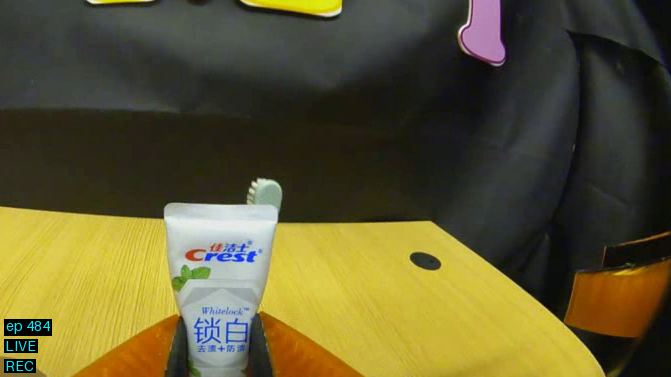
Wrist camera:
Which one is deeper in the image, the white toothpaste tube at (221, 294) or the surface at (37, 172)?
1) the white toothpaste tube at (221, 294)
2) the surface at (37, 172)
2)
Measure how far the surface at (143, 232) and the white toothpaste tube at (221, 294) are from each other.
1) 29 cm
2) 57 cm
1)
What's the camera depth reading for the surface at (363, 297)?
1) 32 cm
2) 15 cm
1)
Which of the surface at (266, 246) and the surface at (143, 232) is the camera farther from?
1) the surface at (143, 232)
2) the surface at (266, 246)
1)
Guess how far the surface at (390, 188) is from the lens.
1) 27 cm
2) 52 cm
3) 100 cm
2)
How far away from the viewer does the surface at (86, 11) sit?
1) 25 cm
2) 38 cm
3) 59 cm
1)
